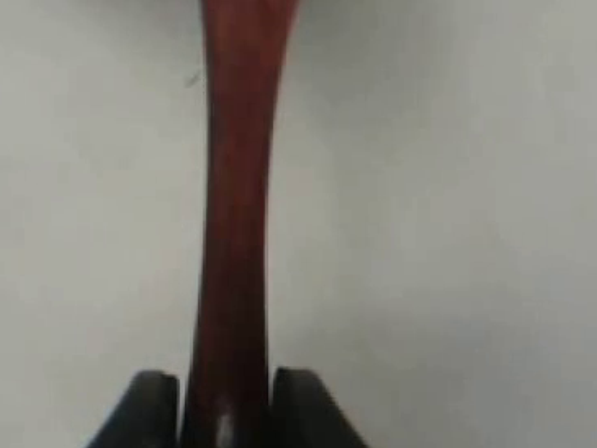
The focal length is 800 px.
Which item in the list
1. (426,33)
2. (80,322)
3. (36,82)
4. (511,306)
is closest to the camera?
(36,82)

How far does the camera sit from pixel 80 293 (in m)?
0.24

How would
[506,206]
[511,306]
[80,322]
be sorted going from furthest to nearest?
[511,306] → [506,206] → [80,322]

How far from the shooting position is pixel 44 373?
25.8 cm

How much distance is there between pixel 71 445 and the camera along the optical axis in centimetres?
28.2

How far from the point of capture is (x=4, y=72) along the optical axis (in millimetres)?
194

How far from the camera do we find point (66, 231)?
0.747 ft

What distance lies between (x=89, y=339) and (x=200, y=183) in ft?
0.22

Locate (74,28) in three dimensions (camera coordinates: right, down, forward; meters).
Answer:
(-0.055, -0.048, 0.194)

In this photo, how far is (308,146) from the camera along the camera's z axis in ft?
0.77

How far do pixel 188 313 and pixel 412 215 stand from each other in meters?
0.08

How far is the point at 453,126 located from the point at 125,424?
173 mm

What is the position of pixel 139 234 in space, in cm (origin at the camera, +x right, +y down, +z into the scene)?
(-4.7, 0.3, 23.6)

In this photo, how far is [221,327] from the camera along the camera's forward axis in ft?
0.33

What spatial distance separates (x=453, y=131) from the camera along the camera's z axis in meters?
0.25

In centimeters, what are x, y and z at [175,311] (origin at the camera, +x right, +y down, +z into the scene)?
(-4.0, 2.8, 25.8)

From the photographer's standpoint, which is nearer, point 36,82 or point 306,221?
point 36,82

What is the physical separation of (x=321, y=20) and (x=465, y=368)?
0.16m

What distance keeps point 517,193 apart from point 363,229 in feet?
0.17

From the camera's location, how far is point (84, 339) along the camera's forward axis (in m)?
0.25

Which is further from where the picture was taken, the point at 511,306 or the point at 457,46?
the point at 511,306

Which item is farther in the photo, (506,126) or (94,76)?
(506,126)

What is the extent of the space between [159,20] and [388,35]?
0.06 metres
